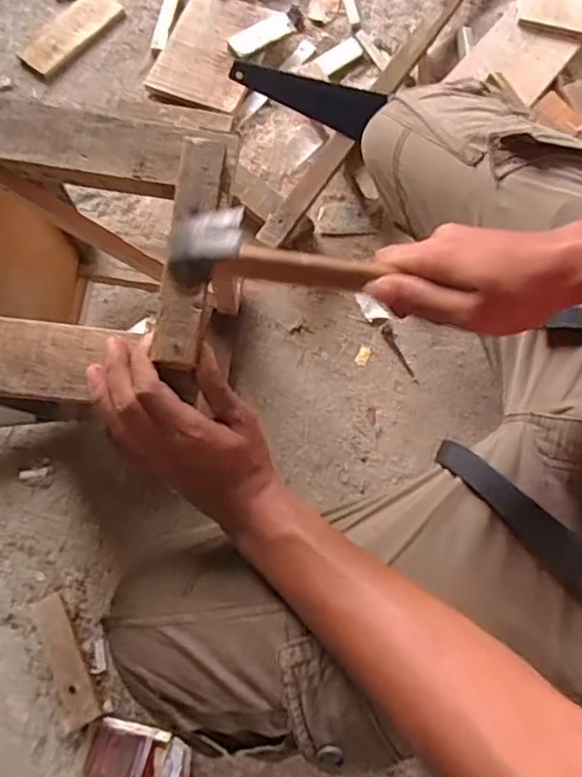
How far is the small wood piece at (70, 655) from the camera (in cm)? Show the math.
Endpoints: (46, 595), (87, 728)
Actual span: about 15.0 cm
Apparent span = sqrt((87 - 46)^2 + (728 - 595)^2) = 139 px
Focal length: about 600 px
Depth = focal length * actual span / apparent span = 600 * 15.0 / 139 = 64.7 cm
